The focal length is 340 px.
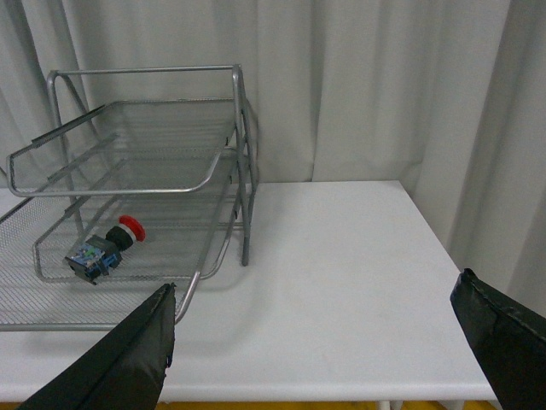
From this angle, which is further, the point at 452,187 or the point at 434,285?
the point at 452,187

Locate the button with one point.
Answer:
(104,248)

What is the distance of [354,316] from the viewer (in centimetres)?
42.9

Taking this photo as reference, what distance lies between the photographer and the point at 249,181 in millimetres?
747

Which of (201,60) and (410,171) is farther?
(410,171)

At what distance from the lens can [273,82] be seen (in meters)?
0.629

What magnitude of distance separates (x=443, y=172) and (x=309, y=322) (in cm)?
43.2

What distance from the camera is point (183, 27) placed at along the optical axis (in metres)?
0.578

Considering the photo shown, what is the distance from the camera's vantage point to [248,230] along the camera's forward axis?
0.560 metres

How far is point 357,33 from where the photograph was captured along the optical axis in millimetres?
585

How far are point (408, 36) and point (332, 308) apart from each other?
0.483 meters

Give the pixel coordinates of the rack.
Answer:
(128, 184)

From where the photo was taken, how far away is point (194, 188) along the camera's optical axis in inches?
15.31

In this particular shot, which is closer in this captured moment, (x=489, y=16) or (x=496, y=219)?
(x=489, y=16)

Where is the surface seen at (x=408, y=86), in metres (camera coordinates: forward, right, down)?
(0.633, 0.252, -0.230)

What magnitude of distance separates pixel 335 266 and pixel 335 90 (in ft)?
1.094

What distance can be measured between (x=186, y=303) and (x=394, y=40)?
55.6cm

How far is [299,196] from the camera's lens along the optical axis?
0.695 meters

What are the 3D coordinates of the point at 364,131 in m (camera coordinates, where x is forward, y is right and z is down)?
(0.682, 0.183, -0.155)
